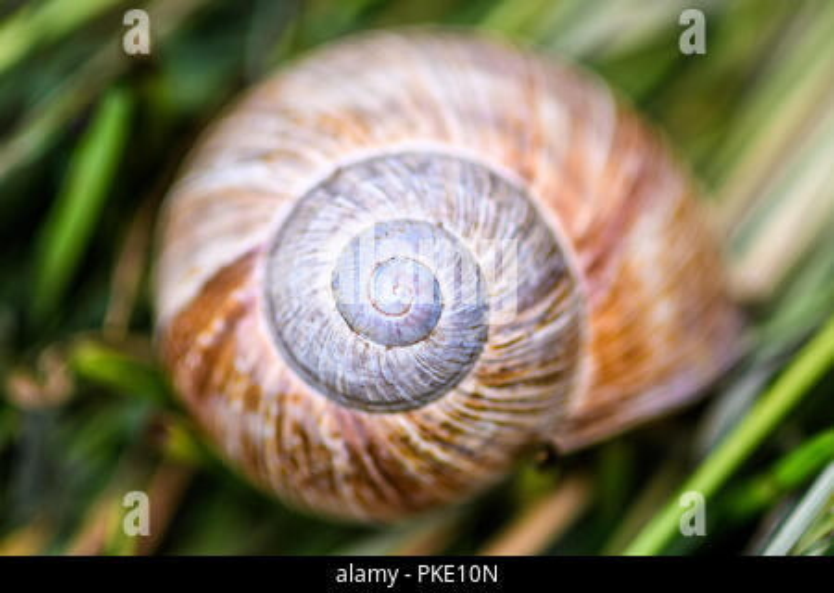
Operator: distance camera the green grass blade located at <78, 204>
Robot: 10.1 centimeters
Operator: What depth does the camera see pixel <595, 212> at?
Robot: 8.8 centimeters
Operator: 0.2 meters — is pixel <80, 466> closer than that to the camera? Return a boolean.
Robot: true
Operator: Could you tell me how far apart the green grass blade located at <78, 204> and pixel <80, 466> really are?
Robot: 2.0 centimeters
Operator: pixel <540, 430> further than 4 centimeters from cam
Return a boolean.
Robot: true
